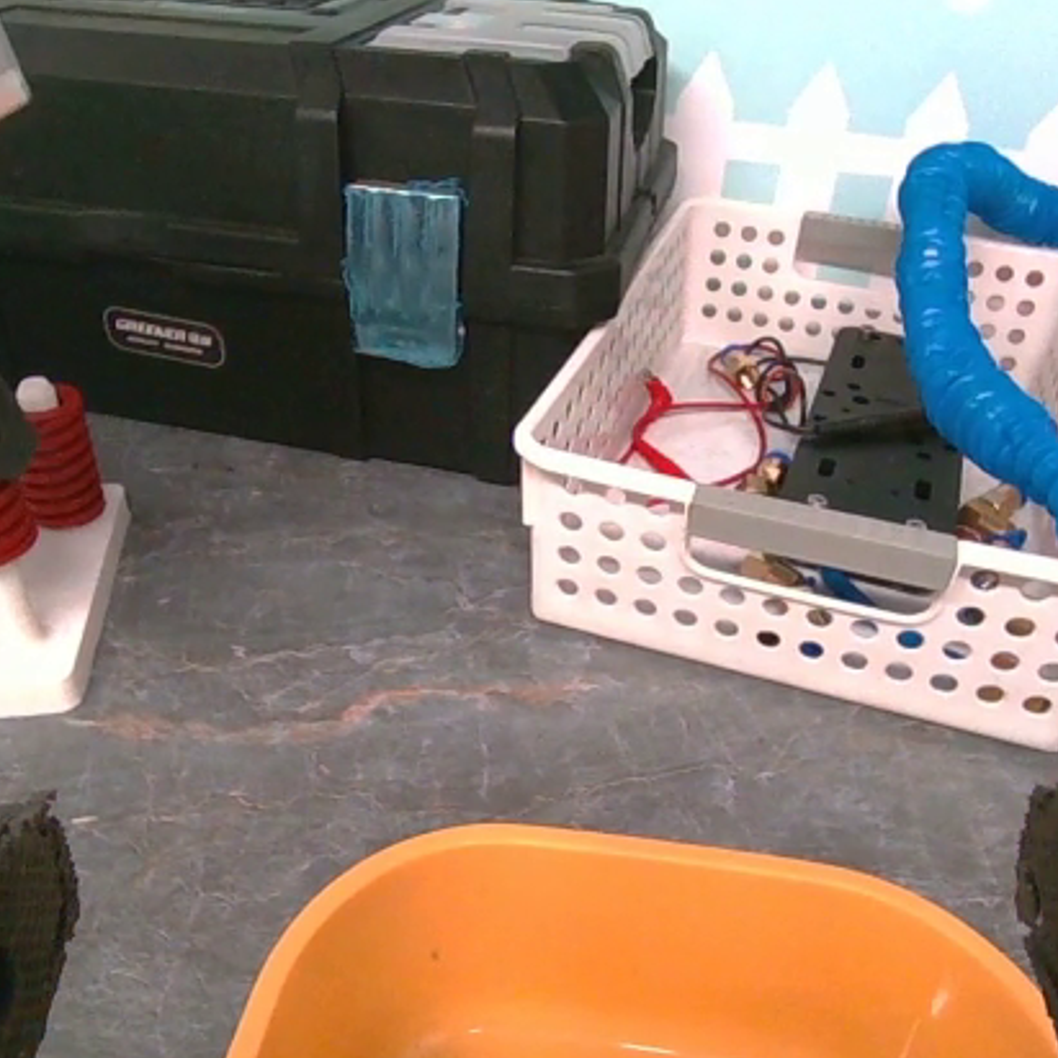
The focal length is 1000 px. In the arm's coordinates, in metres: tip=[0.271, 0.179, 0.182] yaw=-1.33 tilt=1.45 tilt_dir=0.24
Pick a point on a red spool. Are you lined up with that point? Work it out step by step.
Red spool: at (65, 480)
Spot straight below the gripper: below the picture
Gap right in the picture ~ -0.169 m
Gap up in the picture ~ 0.253 m
Picture right, in the arm's axes = (cos(yaw), sin(yaw)) = (cos(-1.33), sin(-1.33)) = (0.238, -0.971)
Picture up, in the arm's axes = (-sin(yaw), cos(yaw)) = (0.971, 0.238)
Move = gap right * picture right + gap up * picture up = -0.169 * (0.238, -0.971) + 0.253 * (0.971, 0.238) = (0.205, 0.224) m
New position = tip + move = (0.271, 0.179) + (0.205, 0.224) = (0.476, 0.403) m
Length of the move = sqrt(0.205**2 + 0.224**2) = 0.304 m
Lined up (within 0.02 m)? 0.304 >= 0.02, so no
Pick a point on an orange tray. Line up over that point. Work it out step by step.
Orange tray: at (490, 974)
Spot straight below the gripper: below the picture
Gap right in the picture ~ -0.002 m
Gap up in the picture ~ 0.076 m
Picture right, in the arm's axes = (cos(yaw), sin(yaw)) = (cos(-1.33), sin(-1.33)) = (0.238, -0.971)
Picture up, in the arm's axes = (-sin(yaw), cos(yaw)) = (0.971, 0.238)
Move = gap right * picture right + gap up * picture up = -0.002 * (0.238, -0.971) + 0.076 * (0.971, 0.238) = (0.073, 0.020) m
New position = tip + move = (0.271, 0.179) + (0.073, 0.020) = (0.344, 0.199) m
Length of the move = sqrt(0.073**2 + 0.020**2) = 0.076 m
Lined up already (within 0.02 m)? 0.076 >= 0.02, so no
